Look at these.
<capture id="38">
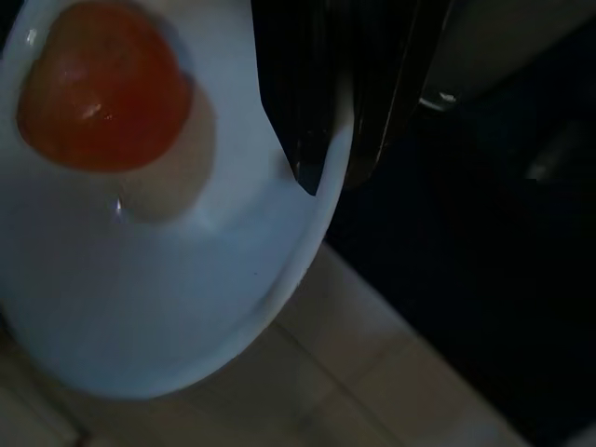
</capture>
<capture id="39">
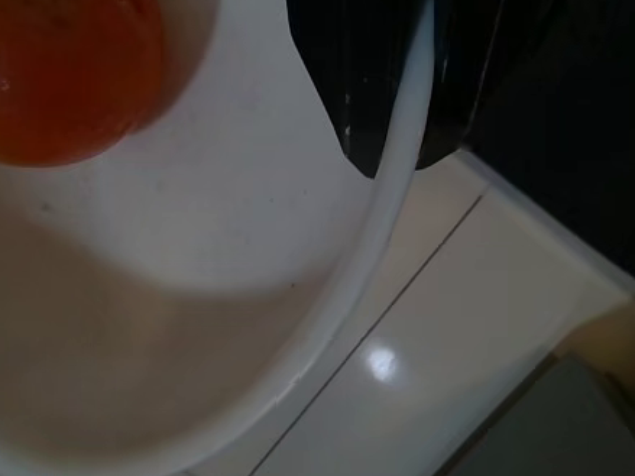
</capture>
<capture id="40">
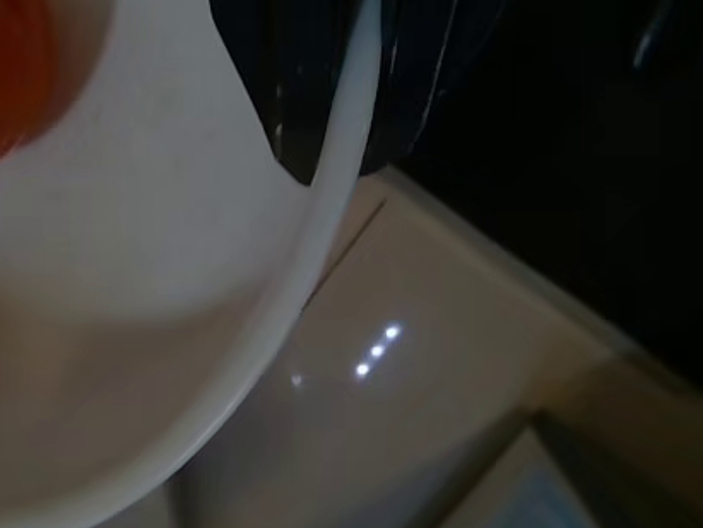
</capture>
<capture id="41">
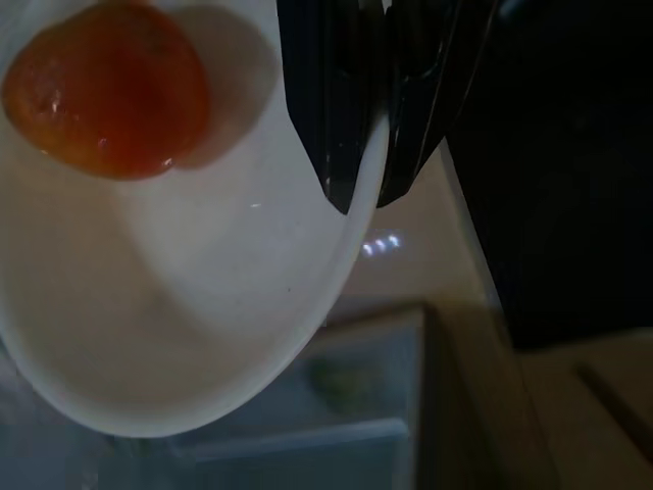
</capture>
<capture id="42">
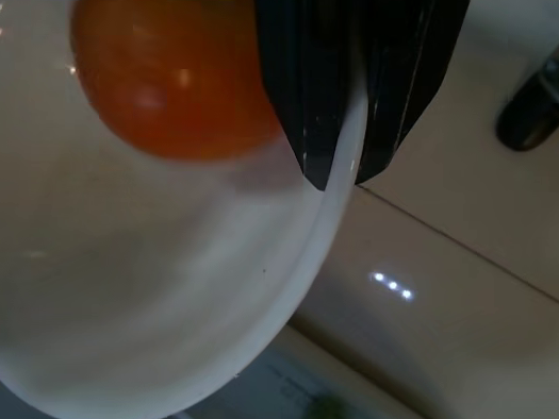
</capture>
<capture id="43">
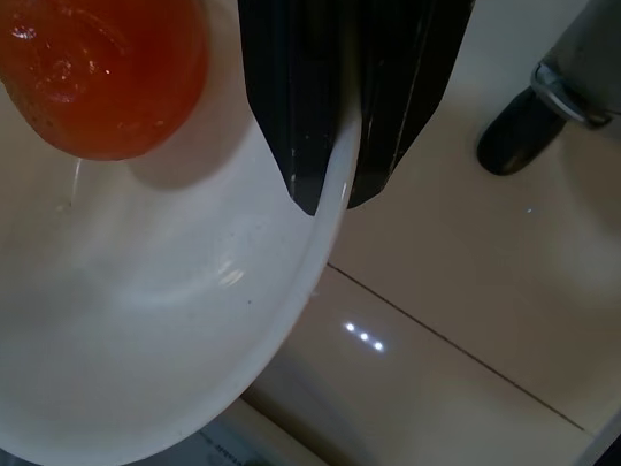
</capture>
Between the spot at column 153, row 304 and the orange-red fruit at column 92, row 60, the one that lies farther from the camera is the spot at column 153, row 304.
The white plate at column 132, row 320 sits fourteen centimetres from the camera.
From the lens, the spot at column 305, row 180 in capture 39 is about twelve centimetres away.
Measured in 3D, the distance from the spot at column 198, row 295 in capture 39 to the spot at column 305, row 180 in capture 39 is four centimetres.
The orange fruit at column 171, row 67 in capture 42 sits ten centimetres from the camera.
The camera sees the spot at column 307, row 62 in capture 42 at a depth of seven centimetres.
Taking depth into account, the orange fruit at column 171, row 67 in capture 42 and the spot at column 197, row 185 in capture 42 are five centimetres apart.
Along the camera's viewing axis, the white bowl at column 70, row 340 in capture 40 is thirteen centimetres out.
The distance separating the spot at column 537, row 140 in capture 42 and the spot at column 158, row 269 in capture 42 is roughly fifty-two centimetres.
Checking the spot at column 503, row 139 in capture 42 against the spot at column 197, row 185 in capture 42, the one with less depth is the spot at column 197, row 185 in capture 42.
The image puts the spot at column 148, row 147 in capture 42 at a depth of eleven centimetres.
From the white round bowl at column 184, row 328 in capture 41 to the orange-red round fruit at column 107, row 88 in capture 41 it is seven centimetres.
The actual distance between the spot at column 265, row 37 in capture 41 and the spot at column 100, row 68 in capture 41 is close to five centimetres.
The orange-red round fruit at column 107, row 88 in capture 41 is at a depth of eleven centimetres.
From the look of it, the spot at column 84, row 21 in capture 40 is thirteen centimetres from the camera.
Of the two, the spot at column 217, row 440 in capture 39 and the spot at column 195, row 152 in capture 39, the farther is the spot at column 195, row 152 in capture 39.
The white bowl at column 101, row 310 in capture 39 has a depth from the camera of fourteen centimetres.
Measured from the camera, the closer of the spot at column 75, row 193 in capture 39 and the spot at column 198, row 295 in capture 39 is the spot at column 198, row 295 in capture 39.
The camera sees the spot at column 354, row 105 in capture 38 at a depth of seven centimetres.
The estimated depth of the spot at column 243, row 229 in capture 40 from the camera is twelve centimetres.
